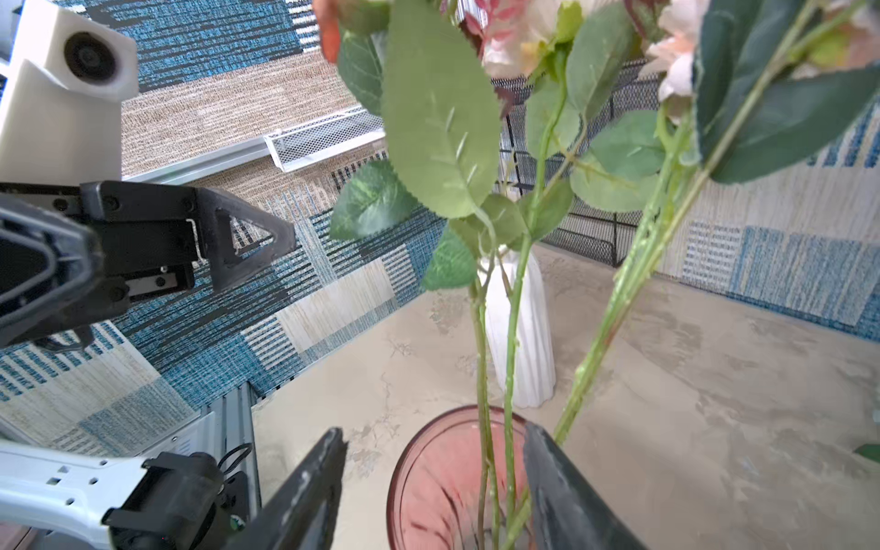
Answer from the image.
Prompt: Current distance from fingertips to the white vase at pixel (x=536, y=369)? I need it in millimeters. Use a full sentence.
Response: The straight-line distance between the gripper tips and the white vase at pixel (x=536, y=369) is 332 mm.

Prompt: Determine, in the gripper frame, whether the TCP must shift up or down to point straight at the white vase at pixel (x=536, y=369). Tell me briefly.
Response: Move the gripper down.

